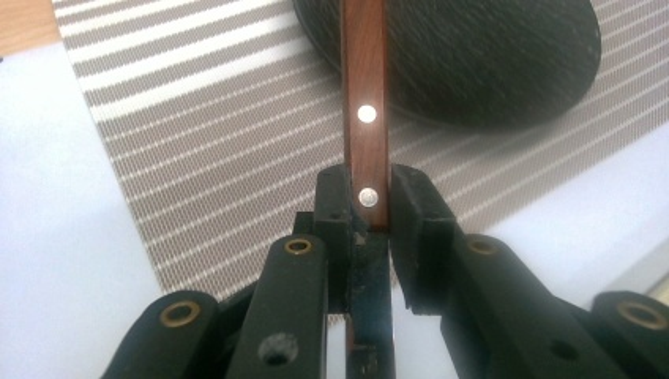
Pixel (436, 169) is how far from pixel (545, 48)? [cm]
12.1
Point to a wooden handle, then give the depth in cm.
(363, 119), 9.7 cm
